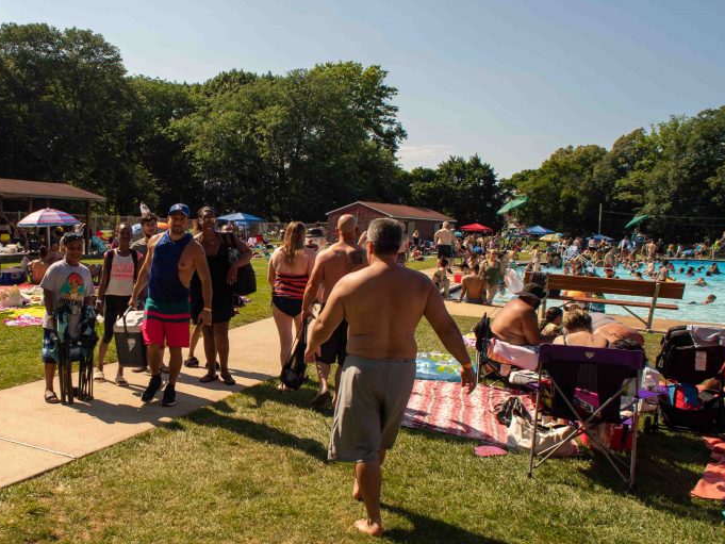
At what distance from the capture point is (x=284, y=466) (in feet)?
13.8

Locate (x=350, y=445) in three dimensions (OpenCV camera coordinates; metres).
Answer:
(-0.06, 0.97, 3.17)

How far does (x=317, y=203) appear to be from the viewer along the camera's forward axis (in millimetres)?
48556

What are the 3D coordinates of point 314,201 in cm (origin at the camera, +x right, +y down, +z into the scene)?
(-408, -601, 4844)

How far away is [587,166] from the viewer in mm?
66683

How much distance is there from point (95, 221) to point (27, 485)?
3452 centimetres

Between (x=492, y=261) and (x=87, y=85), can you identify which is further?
(x=87, y=85)

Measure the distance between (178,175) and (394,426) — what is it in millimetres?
52825

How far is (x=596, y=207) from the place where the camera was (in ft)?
198

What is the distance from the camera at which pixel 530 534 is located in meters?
3.43

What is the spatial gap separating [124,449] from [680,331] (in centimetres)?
497

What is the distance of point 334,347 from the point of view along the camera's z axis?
17.6 ft

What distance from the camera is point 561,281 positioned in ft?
33.0

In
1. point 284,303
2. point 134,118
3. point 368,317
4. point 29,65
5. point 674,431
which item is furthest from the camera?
point 134,118

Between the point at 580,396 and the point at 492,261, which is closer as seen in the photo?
the point at 580,396

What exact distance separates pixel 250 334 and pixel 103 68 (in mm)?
40942

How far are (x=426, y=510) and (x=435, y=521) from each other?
0.43 ft

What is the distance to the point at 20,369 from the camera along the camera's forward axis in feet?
20.8

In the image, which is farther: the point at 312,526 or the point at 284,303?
the point at 284,303

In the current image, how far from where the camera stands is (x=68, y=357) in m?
5.21

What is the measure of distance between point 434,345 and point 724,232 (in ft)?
147

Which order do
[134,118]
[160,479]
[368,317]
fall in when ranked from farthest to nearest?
[134,118] > [160,479] > [368,317]

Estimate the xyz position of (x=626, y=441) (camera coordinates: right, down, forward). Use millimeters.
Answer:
(2283, 1463, 4824)
